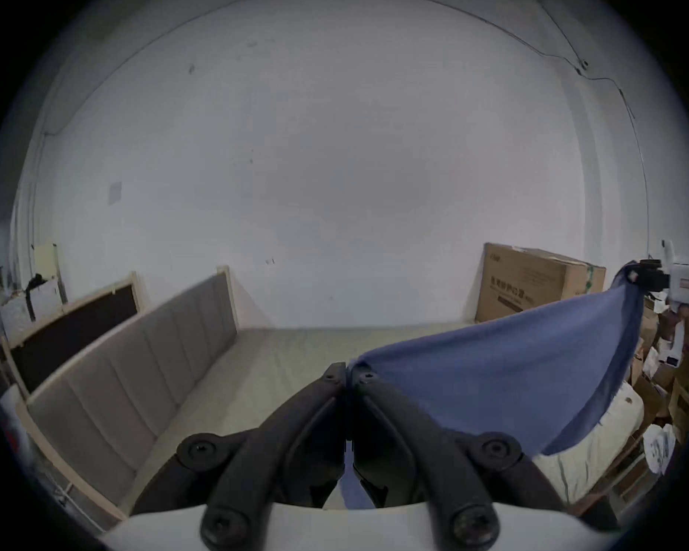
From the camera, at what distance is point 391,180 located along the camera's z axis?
100.7cm

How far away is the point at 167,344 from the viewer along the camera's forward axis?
538 mm

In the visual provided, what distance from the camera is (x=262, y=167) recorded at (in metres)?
0.961

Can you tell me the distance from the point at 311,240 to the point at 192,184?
0.810 m

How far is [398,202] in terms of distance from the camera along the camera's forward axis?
1.037 metres

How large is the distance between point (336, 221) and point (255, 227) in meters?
0.430

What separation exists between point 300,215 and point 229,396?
88.2cm

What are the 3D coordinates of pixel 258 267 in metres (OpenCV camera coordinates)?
(-0.470, -0.043, 1.093)

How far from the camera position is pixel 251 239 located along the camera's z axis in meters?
1.052

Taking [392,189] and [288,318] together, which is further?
[288,318]

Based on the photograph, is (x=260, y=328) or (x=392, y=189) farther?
(x=260, y=328)

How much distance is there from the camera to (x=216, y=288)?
0.928 metres

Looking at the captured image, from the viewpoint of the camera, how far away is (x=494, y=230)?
1.086m

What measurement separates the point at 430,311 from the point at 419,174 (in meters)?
0.788

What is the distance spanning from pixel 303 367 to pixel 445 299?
0.892 meters

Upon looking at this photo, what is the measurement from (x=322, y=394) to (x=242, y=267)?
1.158 m

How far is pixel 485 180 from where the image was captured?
1004mm

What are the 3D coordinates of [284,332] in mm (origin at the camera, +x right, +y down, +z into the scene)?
(-339, 319, 1123)

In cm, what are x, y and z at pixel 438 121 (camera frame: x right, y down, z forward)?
(52.9, -88.0, 91.6)

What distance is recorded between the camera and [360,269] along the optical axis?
3.662 feet

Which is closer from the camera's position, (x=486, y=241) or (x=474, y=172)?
(x=474, y=172)
